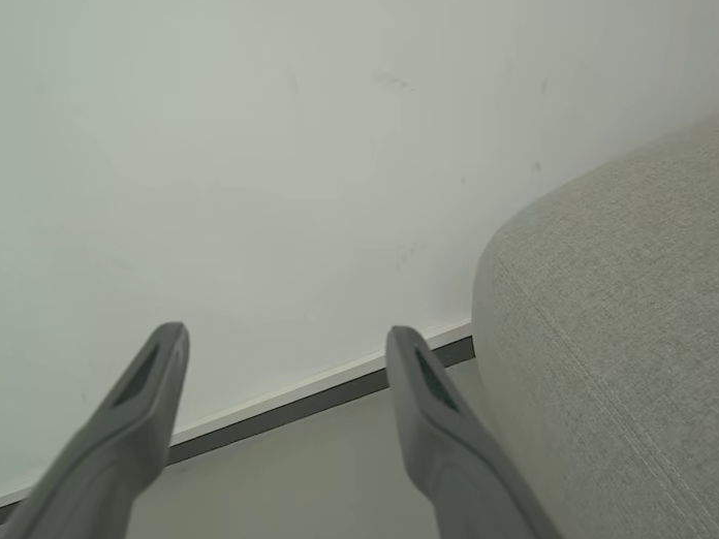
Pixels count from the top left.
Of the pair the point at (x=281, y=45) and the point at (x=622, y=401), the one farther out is the point at (x=281, y=45).
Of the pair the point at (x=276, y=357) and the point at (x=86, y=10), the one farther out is the point at (x=276, y=357).
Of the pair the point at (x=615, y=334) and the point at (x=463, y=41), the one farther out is the point at (x=463, y=41).
